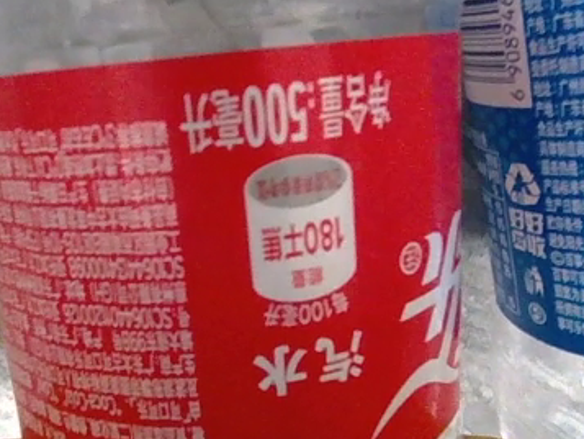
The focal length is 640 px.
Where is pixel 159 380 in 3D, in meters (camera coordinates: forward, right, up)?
(0.064, -0.013, -0.016)

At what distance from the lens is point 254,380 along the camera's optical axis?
6.4 centimetres

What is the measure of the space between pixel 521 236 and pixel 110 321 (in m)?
0.071

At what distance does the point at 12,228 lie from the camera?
66 mm

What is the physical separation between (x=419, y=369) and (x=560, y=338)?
0.043 m

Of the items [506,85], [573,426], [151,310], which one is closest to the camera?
[151,310]

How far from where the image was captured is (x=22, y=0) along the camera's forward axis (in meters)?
0.101

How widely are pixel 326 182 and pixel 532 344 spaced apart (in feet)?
0.371

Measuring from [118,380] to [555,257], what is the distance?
2.76 inches

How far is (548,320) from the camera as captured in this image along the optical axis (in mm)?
108

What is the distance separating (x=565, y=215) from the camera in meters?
0.099

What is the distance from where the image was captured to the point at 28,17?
0.102 m

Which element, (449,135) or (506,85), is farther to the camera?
(506,85)

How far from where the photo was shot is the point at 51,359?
67 millimetres

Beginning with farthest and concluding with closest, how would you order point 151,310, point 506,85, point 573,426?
point 573,426
point 506,85
point 151,310

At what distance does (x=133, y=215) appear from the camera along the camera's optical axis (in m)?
0.060

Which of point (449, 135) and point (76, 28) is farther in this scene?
point (76, 28)

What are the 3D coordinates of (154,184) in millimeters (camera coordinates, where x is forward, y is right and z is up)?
(59, -13, 3)

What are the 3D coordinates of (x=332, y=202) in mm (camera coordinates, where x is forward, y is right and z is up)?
(63, 4, 2)

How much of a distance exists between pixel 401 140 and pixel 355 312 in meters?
0.018

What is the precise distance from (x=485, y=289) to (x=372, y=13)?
6.5cm

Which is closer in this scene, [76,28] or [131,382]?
[131,382]

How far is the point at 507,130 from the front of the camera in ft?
0.334
